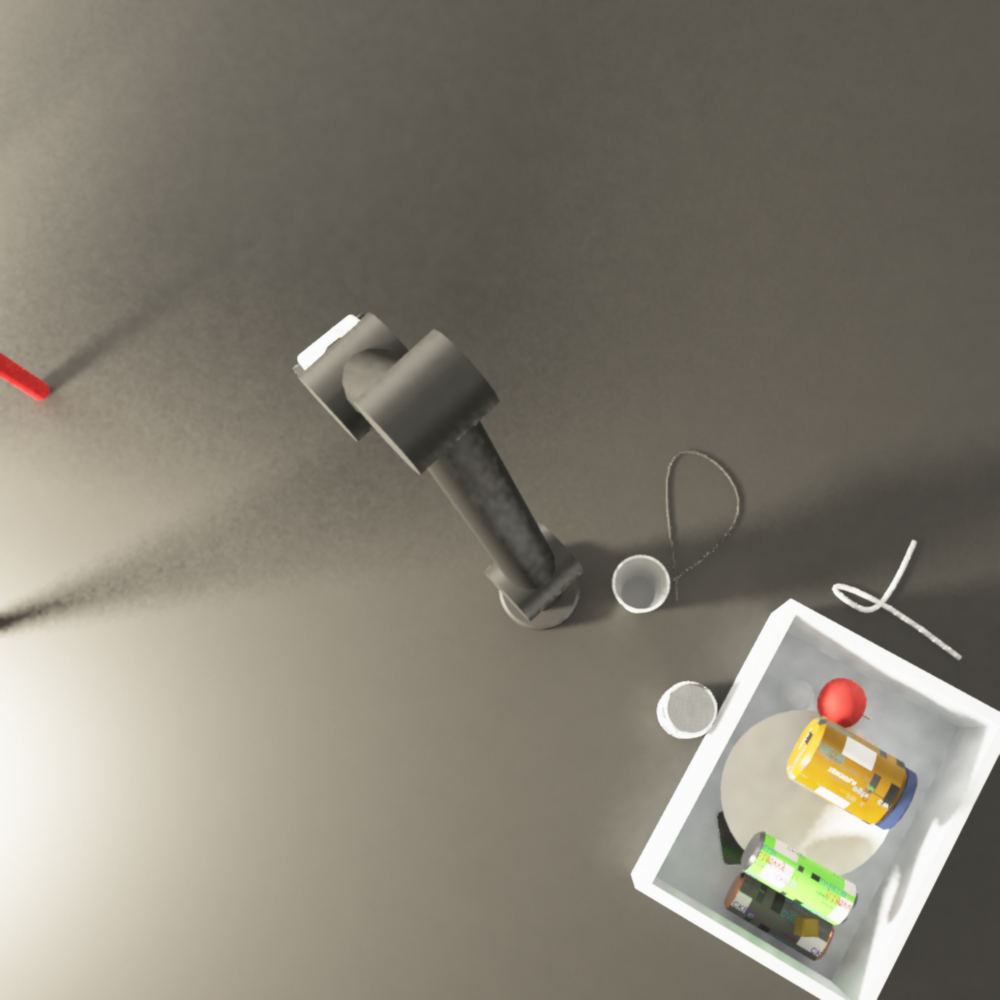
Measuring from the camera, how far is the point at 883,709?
1655 mm

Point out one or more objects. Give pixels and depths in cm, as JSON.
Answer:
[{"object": "block", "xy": [806, 926], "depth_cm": 153.2}, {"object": "jar", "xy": [687, 710], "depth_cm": 154.4}]

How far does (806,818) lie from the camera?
5.087 ft

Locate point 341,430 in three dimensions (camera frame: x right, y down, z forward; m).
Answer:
(-0.232, -0.102, 1.793)

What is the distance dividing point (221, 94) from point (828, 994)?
5.054 feet

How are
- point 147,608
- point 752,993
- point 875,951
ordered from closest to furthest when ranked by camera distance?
point 875,951 → point 752,993 → point 147,608

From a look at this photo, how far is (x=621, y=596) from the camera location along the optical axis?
1706 millimetres

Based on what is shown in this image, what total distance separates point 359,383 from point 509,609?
2.130 ft

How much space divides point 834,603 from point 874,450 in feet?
0.741

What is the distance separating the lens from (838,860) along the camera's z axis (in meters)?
1.512

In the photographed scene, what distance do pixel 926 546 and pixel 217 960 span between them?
112.1 centimetres

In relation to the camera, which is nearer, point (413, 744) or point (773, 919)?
point (773, 919)

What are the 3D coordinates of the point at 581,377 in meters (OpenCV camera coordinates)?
(0.118, -0.178, 1.782)

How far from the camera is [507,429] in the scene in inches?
69.88

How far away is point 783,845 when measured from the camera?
1.475 metres

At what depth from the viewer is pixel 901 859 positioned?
5.177 ft

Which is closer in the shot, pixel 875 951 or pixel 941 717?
pixel 875 951

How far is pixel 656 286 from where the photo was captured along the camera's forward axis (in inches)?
70.93
